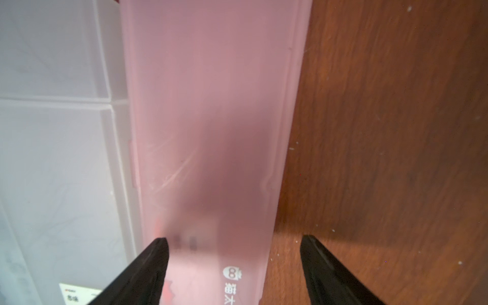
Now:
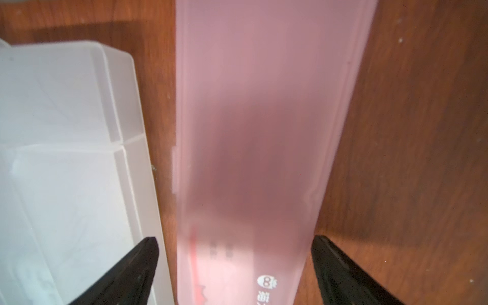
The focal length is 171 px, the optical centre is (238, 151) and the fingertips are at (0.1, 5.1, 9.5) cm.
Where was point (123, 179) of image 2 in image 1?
[109, 143]
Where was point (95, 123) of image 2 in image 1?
[80, 74]
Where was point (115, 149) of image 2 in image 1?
[102, 107]
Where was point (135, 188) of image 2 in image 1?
[123, 154]
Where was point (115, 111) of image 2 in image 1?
[102, 63]
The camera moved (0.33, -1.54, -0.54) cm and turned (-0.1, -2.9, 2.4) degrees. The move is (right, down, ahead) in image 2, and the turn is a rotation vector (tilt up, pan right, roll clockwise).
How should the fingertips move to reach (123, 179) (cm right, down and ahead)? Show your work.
Same point in image 1: (109, 143)
Lens distortion: small
With the camera's turn undone = (109, 143) rotated by (0.1, 2.9, -2.4) degrees = (122, 148)
Shift in y = 148 − 179 = -31 px
Pixels from centre = 148 − 151 = -3 px
Depth = (focal length × move down − pixels from centre × move ahead) / shift = (171 × (-1.54) − (-3) × (-0.54)) / (-31) = (-263.34 − 1.62) / (-31) = -264.96 / (-31) = 8.5 cm
Right of the camera = (x − centre x) × depth / focal length = (123 − 238) × 8.5 / 171 = -5.7 cm
Down from the camera = (y − centre y) × depth / focal length = (179 − 151) × 8.5 / 171 = 1.4 cm
From the fingertips = (right, down, depth) − fingertips = (-5.7, 1.4, 8.5) − (0.1, 5.1, 9.5) = (-5.8, -3.7, -1.0) cm
Would the fingertips close on that exact spot? no
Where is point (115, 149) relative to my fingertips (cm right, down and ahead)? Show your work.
Same point in image 1: (102, 107)
Lens distortion: small
With the camera's turn undone = (102, 107) rotated by (0.1, 2.9, -2.4) degrees = (114, 114)
Shift in y = 114 − 149 = -35 px
Pixels from centre = 114 − 151 = -37 px
Depth = (focal length × move down − pixels from centre × move ahead) / shift = (171 × (-1.54) − (-37) × (-0.54)) / (-35) = (-263.34 − 19.98) / (-35) = -283.32 / (-35) = 8.1 cm
Right of the camera = (x − centre x) × depth / focal length = (115 − 238) × 8.1 / 171 = -5.8 cm
Down from the camera = (y − centre y) × depth / focal length = (149 − 151) × 8.1 / 171 = -0.1 cm
From the fingertips = (right, down, depth) − fingertips = (-5.8, -0.1, 8.1) − (0.1, 5.1, 9.5) = (-5.9, -5.2, -1.4) cm
Would the fingertips close on that exact spot? no
